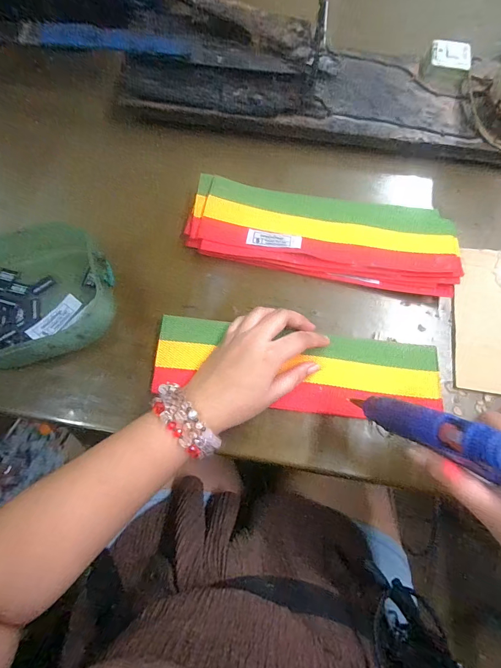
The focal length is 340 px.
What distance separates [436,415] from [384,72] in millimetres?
451

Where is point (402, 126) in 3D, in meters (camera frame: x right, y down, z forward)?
(0.184, -0.251, 0.413)

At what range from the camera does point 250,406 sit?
0.296m

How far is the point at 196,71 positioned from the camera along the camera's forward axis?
41.5 cm

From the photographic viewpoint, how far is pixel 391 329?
35.7 centimetres

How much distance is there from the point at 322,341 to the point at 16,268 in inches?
13.84

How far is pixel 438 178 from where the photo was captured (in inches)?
16.47

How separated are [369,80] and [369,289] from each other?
11.09 inches

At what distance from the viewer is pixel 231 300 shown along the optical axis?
1.207 ft

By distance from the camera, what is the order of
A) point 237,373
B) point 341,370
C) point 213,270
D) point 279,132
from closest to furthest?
1. point 237,373
2. point 341,370
3. point 213,270
4. point 279,132

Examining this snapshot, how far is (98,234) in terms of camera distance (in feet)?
1.373

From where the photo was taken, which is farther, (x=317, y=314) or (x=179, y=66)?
(x=179, y=66)

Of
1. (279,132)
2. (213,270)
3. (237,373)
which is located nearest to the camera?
(237,373)

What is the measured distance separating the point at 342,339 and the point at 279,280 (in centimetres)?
9.2

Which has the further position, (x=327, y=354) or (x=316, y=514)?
(x=316, y=514)

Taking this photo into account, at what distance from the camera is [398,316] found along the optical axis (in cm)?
36.2

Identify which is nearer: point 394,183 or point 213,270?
point 213,270

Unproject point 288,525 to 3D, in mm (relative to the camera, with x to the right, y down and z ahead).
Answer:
(43, 218, 388)

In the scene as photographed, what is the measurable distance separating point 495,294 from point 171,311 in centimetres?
34.5

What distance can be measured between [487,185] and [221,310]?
1.165 ft

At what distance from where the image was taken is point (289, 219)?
37.9 cm

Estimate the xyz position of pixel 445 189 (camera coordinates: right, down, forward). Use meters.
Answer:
(0.235, -0.175, 0.414)

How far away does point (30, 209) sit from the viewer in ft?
1.418
